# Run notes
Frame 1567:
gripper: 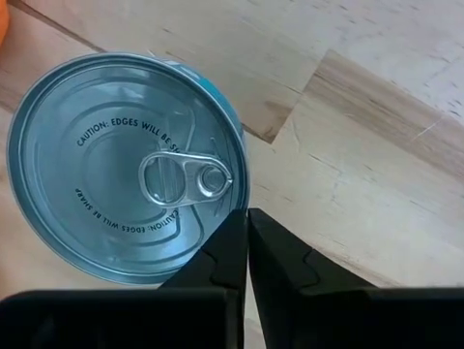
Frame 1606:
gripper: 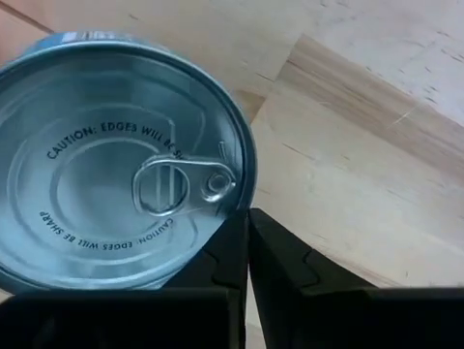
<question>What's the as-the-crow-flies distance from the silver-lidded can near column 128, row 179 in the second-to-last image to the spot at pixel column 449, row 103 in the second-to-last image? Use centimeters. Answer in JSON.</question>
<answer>{"result_cm": 12.8}</answer>
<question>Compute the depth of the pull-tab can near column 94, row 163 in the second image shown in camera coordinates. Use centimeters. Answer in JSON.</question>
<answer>{"result_cm": 11.9}</answer>
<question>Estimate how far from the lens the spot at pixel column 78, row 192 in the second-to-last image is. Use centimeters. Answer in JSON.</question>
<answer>{"result_cm": 12.1}</answer>
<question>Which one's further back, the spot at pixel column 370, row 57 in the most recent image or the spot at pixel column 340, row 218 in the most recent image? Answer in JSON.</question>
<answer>{"result": "spot at pixel column 340, row 218 in the most recent image"}</answer>
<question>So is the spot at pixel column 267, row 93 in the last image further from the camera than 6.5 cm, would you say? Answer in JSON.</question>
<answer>{"result": true}</answer>
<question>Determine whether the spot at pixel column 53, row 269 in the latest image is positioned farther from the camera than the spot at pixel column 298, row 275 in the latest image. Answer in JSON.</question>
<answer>{"result": true}</answer>
